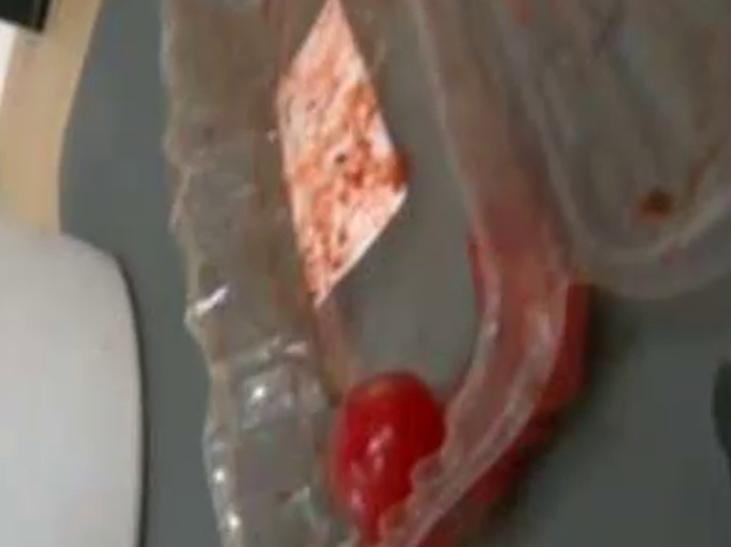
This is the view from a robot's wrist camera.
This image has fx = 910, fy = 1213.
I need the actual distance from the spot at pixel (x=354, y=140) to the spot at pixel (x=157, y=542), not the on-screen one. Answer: Approx. 17.4cm
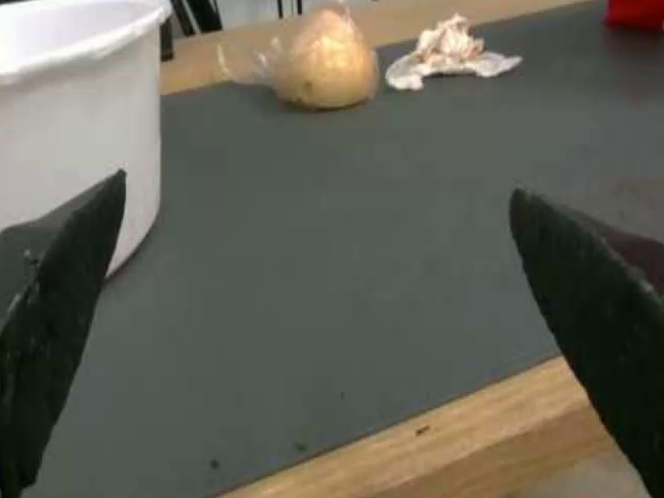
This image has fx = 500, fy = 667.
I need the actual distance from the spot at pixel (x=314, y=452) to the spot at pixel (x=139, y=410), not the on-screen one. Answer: Approx. 6.9cm
